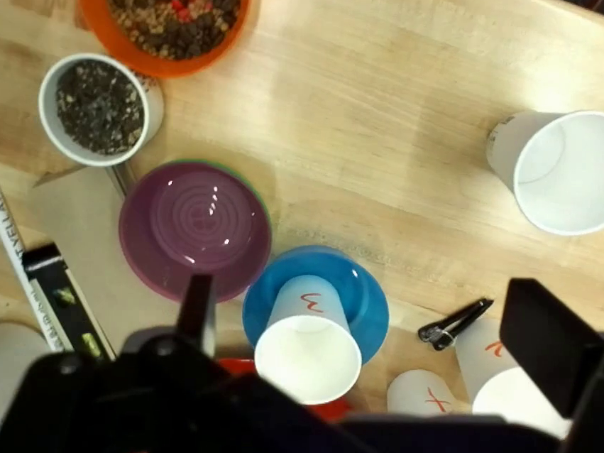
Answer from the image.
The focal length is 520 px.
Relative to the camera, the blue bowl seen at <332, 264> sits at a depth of 445 millimeters.
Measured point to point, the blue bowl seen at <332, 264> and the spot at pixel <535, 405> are 191 millimeters apart.
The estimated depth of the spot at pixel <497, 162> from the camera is 400 millimeters.
